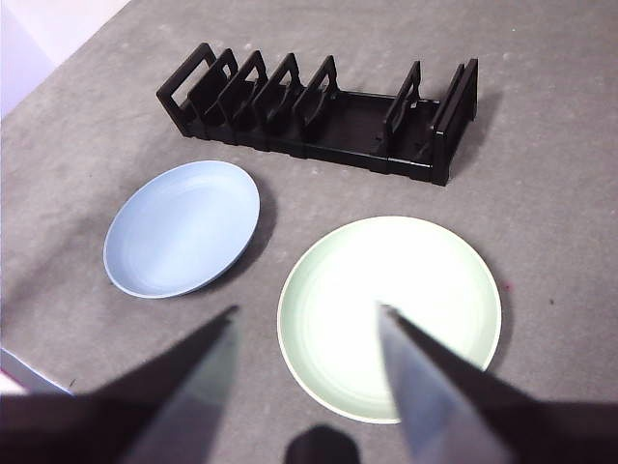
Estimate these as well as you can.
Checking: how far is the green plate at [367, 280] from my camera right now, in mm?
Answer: approximately 444 millimeters
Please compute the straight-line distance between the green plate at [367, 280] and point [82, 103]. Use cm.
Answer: approximately 65.6 centimeters
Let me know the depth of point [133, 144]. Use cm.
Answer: approximately 68.5 centimeters
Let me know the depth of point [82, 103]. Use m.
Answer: approximately 0.795 meters
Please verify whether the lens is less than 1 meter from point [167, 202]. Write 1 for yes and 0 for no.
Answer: 1
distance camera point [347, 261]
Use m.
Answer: approximately 0.463 meters
